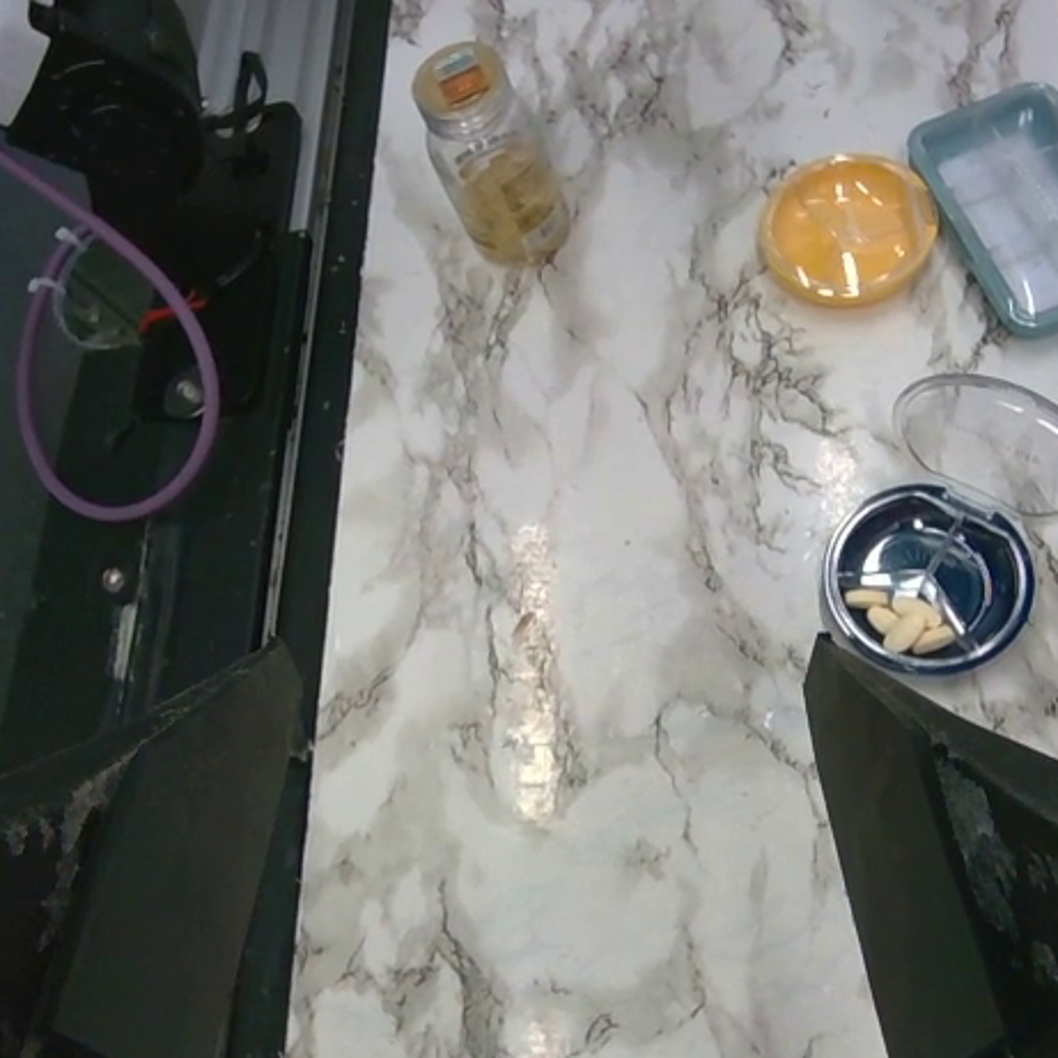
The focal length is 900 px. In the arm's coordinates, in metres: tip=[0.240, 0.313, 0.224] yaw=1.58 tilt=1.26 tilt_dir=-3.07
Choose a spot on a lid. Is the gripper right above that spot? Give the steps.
Lid: pixel (994, 437)
Where the gripper would land: (675, 810)
Offset right in the picture ≈ 0.136 m
Offset up in the picture ≈ 0.141 m
Picture right, in the arm's axes = (cos(yaw), sin(yaw)) = (cos(1.58), sin(1.58)) = (-0.009, 1.000)
Picture up, in the arm's axes = (-sin(yaw), cos(yaw)) = (-1.000, -0.009)
Move = offset right × picture right + offset up × picture up = 0.136 × (-0.009, 1.000) + 0.141 × (-1.000, -0.009) = (-0.142, 0.135) m
Target = tip + move = (0.240, 0.313) + (-0.142, 0.135) = (0.098, 0.448) m
Distance to move = √((-0.142)² + 0.135²) = 0.196 m
Lined up (within 0.02 m)? 0.196 ≥ 0.02, so no
